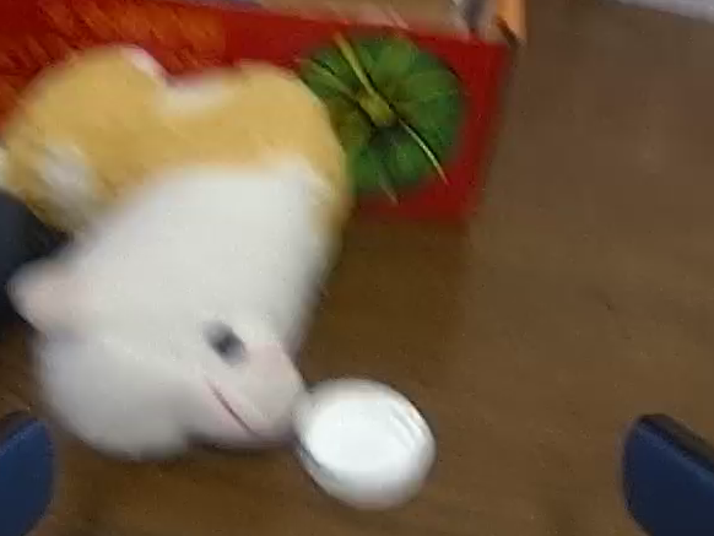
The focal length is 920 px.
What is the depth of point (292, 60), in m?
0.280
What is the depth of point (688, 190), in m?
0.350
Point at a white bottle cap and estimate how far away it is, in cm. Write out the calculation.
Position in the image: (363, 437)
Edges: (298, 444), (433, 444)
Apparent size = 433 - 298 = 135 px
Physical size ≈ 3.2 cm
Depth = focal length · physical size / apparent size = 920 · 3.2 / 135 = 21.8 cm
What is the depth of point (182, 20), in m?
0.277
